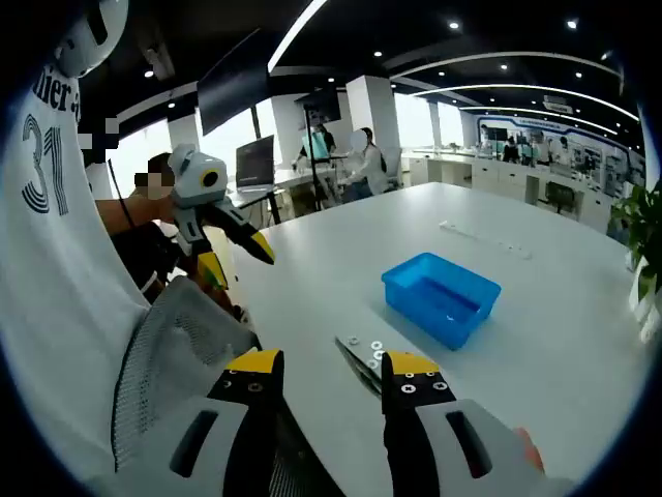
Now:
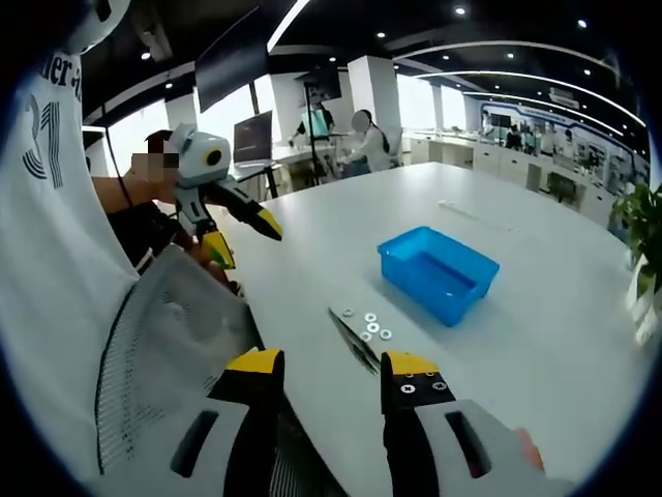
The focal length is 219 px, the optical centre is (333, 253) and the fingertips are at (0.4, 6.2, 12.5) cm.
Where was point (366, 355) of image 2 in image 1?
[373, 381]
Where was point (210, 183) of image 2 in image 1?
[207, 204]
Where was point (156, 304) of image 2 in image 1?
[166, 337]
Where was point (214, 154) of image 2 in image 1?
[211, 176]
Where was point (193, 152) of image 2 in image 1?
[191, 173]
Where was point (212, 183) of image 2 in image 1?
[209, 204]
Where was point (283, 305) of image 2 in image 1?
[289, 333]
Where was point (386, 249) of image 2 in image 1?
[389, 277]
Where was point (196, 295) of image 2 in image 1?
[202, 322]
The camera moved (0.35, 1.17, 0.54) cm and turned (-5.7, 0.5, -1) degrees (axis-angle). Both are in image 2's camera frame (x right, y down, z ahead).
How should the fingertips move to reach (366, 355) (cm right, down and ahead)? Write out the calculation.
Match in image 1: (373, 381)
Lens distortion: too large to triangulate
Depth by eye: about 23.8 cm
Right of the camera: about 4.0 cm
Down from the camera: about 12.0 cm
Offset = (right, down, depth) - fingertips = (4.0, 12.0, 23.8) - (0.4, 6.2, 12.5) = (3.6, 5.8, 11.3) cm
Would the fingertips close on that exact spot? no
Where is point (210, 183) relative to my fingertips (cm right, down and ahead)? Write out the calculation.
Match in image 1: (207, 204)
Lens distortion: too large to triangulate
Depth by eye: about 25.6 cm
Right of the camera: about -16.8 cm
Down from the camera: about -9.6 cm
Offset = (right, down, depth) - fingertips = (-16.8, -9.6, 25.6) - (0.4, 6.2, 12.5) = (-17.2, -15.8, 13.1) cm
Would the fingertips close on that exact spot? no
